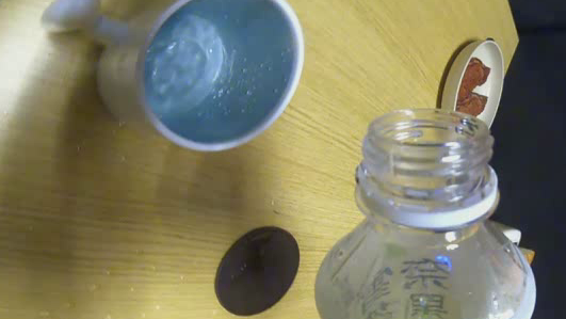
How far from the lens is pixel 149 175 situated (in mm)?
238

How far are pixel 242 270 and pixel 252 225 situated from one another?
0.049 meters

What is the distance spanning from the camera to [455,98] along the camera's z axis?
1.371 ft

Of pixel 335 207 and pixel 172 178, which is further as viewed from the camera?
pixel 335 207

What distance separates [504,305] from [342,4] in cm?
31.2

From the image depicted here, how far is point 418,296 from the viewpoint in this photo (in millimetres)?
69

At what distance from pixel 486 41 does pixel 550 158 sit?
0.308 metres

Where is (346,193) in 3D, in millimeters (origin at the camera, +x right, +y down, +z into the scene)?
(71, 43, 382)

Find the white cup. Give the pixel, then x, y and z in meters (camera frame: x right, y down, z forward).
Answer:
(220, 66), at (-0.046, -0.070, 0.224)

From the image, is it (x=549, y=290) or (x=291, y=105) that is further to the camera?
(x=549, y=290)

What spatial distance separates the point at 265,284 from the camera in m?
0.332

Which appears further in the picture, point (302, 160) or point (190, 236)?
point (302, 160)

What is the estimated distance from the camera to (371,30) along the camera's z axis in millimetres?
329

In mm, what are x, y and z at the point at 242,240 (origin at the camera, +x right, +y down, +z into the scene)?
(-39, 78, 302)

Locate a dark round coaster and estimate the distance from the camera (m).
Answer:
(257, 269), 0.322 m

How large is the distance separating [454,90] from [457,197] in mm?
412

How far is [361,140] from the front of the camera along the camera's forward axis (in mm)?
372

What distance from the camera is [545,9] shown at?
0.650 metres

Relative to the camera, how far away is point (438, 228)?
6.6cm

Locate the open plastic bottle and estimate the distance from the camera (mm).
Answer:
[427,283], 69 mm
